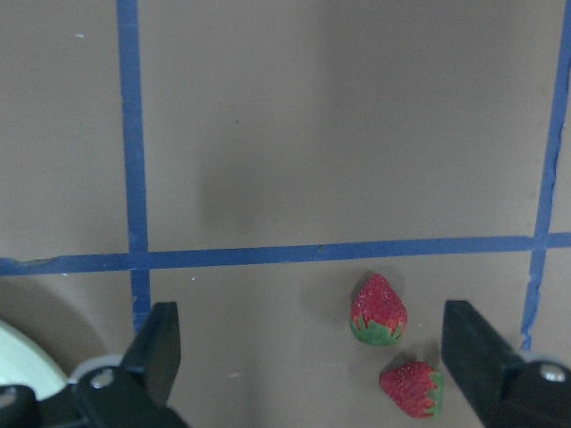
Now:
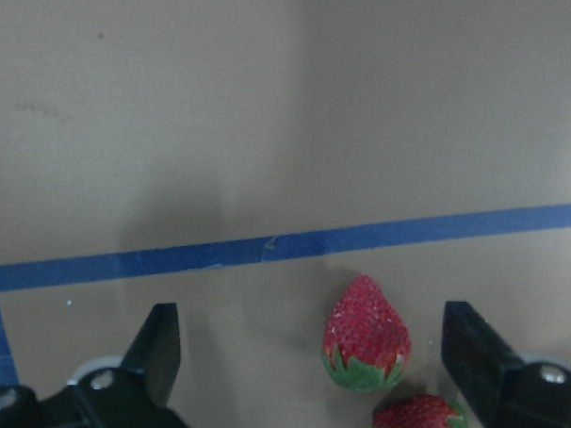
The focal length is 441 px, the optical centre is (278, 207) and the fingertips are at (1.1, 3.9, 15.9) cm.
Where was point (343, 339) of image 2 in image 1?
[365, 310]
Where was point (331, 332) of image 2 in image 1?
[357, 306]
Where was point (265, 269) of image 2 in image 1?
[316, 265]
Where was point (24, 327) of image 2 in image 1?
[163, 294]
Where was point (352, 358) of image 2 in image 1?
[371, 321]
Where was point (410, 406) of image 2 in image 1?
[405, 368]
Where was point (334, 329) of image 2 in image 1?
[359, 304]
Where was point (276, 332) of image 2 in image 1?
[319, 308]
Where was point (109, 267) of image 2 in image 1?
[221, 257]
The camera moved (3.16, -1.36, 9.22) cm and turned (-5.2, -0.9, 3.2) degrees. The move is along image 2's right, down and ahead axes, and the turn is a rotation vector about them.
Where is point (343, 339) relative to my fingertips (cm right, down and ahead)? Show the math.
Same point in image 1: (365, 310)
Lens distortion: small
With the camera's turn undone = (365, 310) rotated by (5.2, 0.9, -3.2) degrees = (375, 264)
Shift in y = 264 - 339 = -75 px
Pixels from centre = 264 - 207 = 57 px
Depth = (focal length · move down - pixels from centre · move ahead) / shift = (441 · (-1.36) - 57 · 9.22) / (-75) = (-599.76 - 525.54) / (-75) = -1125.3 / (-75) = 15.0 cm
Right of the camera = (x - centre x) · depth / focal length = (343 - 278) · 15.0 / 441 = 2.2 cm
Down from the camera = (y - centre y) · depth / focal length = (339 - 207) · 15.0 / 441 = 4.5 cm
From the fingertips = (right, down, depth) - fingertips = (2.2, 4.5, 15.0) - (1.1, 3.9, 15.9) = (1.1, 0.6, -0.9) cm
Between the fingers? yes
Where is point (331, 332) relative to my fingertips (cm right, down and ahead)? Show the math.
Same point in image 1: (357, 306)
Lens distortion: small
With the camera's turn undone = (357, 306) rotated by (5.2, 0.9, -3.2) degrees = (367, 260)
Shift in y = 260 - 332 = -72 px
Pixels from centre = 260 - 207 = 53 px
Depth = (focal length · move down - pixels from centre · move ahead) / shift = (441 · (-1.36) - 53 · 9.22) / (-72) = (-599.76 - 488.66) / (-72) = -1088.42 / (-72) = 15.1 cm
Right of the camera = (x - centre x) · depth / focal length = (331 - 278) · 15.1 / 441 = 1.8 cm
Down from the camera = (y - centre y) · depth / focal length = (332 - 207) · 15.1 / 441 = 4.3 cm
From the fingertips = (right, down, depth) - fingertips = (1.8, 4.3, 15.1) - (1.1, 3.9, 15.9) = (0.7, 0.4, -0.8) cm
Between the fingers? yes
